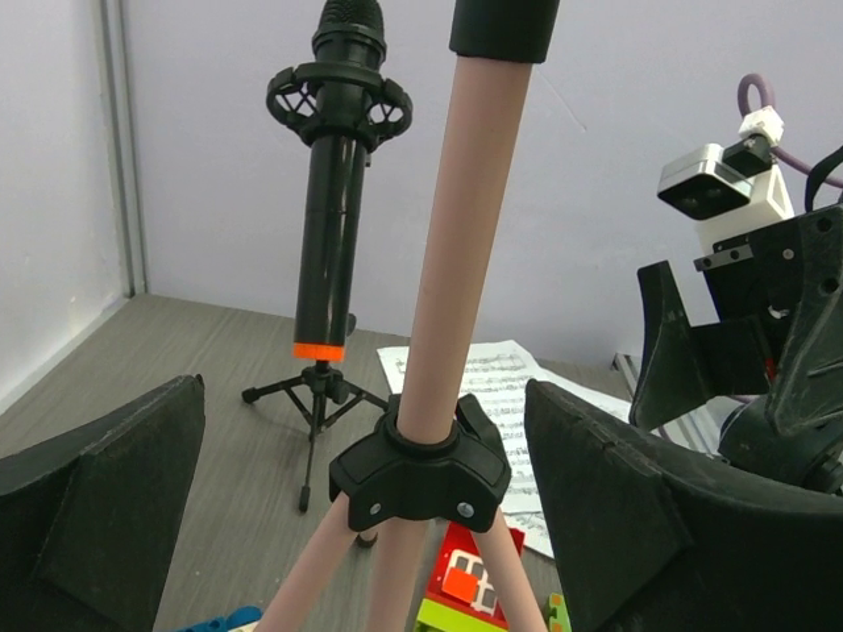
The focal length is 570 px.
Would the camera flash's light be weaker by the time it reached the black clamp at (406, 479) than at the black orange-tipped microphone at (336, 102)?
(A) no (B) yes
A
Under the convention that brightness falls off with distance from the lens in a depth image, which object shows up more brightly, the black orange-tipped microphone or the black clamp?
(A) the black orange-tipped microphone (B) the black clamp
B
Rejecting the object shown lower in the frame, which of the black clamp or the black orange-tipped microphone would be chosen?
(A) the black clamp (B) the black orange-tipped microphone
B
